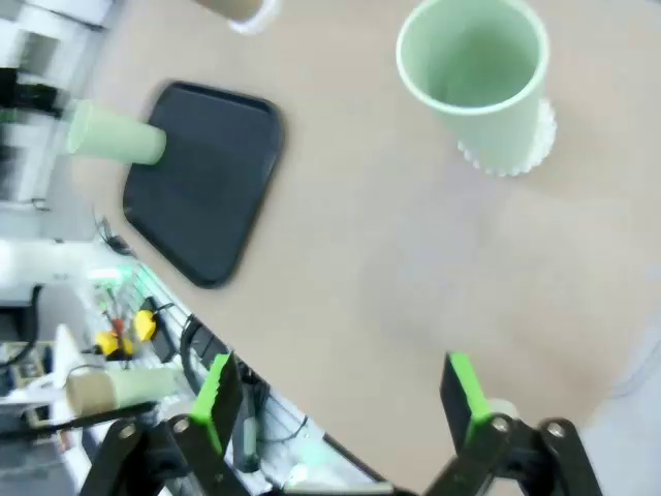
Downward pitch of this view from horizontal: 60 degrees
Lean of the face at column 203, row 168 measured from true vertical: 89 degrees
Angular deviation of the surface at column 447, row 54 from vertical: 2 degrees
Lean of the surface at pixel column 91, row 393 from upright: 2 degrees
